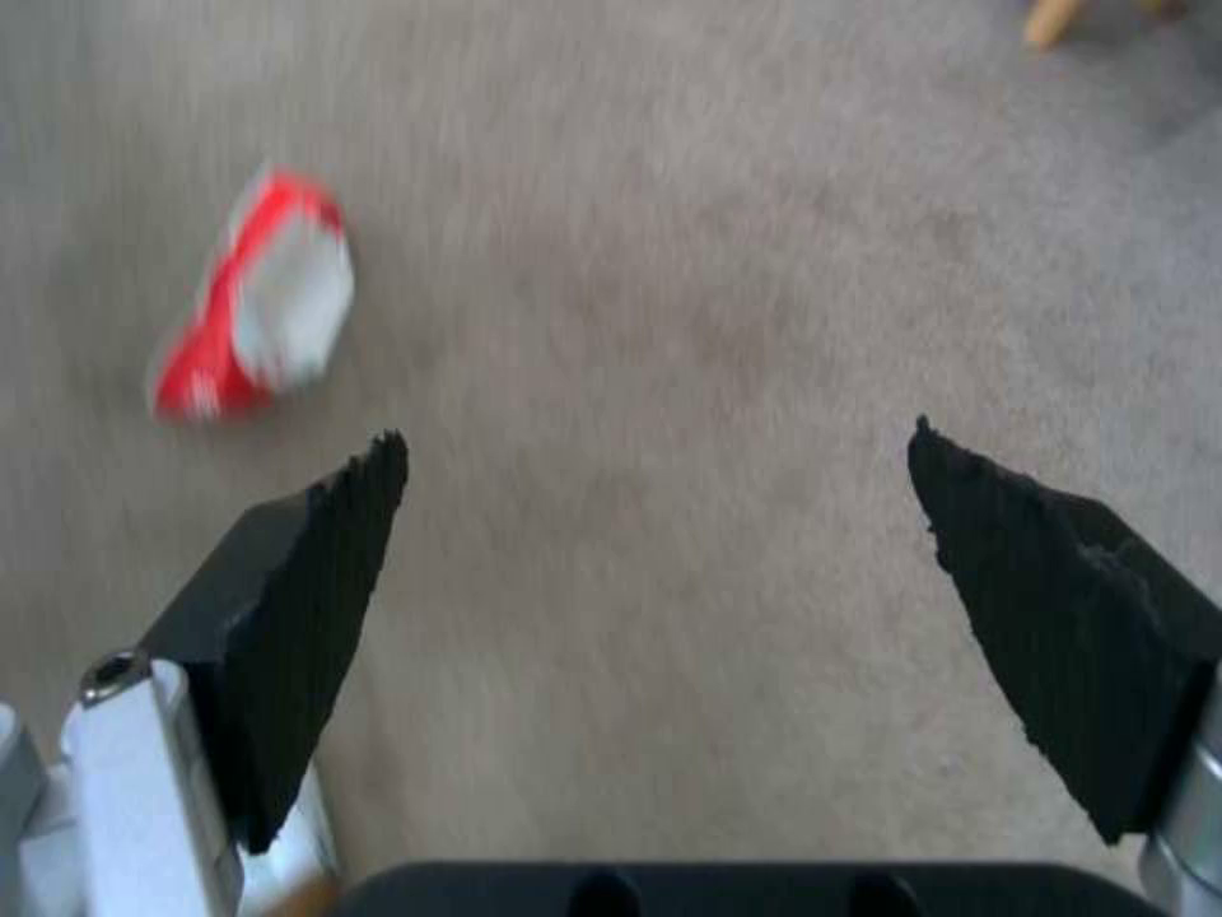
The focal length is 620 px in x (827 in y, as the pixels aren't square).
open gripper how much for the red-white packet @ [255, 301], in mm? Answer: 104 mm
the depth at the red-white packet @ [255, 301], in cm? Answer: 42 cm
